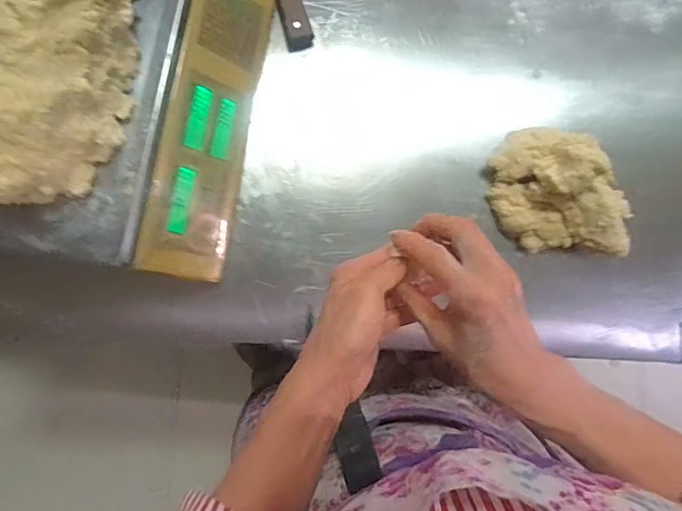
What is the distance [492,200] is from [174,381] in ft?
4.980

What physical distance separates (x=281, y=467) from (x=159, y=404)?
1617 millimetres

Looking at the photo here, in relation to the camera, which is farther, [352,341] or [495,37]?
[495,37]

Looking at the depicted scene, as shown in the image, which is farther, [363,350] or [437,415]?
[437,415]

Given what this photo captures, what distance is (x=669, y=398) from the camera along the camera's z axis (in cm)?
145.9

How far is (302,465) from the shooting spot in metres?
0.330

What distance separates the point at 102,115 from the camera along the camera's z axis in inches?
15.77

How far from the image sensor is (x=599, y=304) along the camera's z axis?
1.967 ft

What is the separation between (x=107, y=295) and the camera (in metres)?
1.627

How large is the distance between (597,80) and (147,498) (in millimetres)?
1890

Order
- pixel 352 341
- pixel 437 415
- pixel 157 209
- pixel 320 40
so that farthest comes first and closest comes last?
pixel 320 40 → pixel 437 415 → pixel 157 209 → pixel 352 341

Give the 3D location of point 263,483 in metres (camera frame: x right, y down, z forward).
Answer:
(-0.049, 0.137, 0.320)

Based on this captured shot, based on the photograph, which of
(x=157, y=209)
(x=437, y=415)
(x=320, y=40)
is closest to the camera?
(x=157, y=209)

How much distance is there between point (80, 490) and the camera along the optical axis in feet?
5.632

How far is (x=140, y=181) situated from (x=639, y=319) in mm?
551

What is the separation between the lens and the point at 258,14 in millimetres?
519

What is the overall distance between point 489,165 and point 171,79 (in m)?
0.343

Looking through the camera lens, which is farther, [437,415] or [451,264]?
[437,415]

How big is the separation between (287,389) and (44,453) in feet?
5.606

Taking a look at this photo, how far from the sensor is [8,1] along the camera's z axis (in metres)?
0.329

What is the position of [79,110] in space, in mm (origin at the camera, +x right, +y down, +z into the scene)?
(-216, -120, 382)

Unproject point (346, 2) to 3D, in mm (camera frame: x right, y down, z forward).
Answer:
(6, -304, 563)

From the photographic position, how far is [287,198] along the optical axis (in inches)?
21.42
